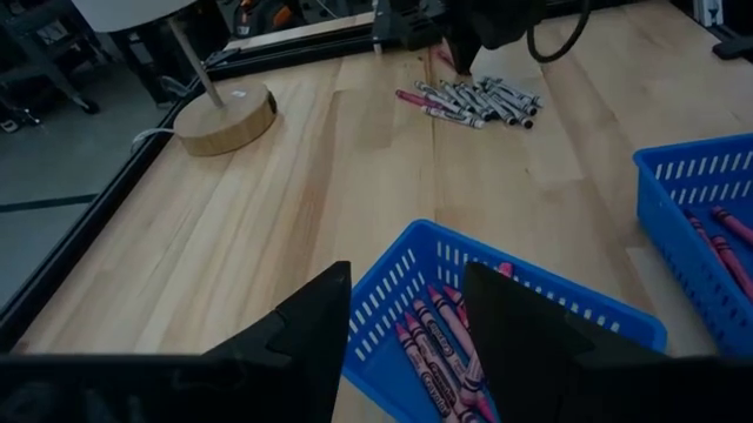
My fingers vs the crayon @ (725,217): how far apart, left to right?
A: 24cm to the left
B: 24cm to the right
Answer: B
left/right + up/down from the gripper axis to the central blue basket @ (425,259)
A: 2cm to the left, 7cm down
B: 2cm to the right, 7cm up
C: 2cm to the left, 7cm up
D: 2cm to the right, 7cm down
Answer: D
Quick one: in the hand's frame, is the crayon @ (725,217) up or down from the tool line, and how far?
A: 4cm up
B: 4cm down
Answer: B
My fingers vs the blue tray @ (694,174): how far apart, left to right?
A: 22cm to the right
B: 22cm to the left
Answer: A
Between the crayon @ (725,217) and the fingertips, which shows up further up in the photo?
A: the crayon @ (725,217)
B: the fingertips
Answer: A
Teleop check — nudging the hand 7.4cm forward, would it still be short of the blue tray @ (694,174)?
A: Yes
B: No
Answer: A
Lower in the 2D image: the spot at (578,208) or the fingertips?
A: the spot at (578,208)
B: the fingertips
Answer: B
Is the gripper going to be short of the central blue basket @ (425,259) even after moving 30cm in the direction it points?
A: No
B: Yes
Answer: A
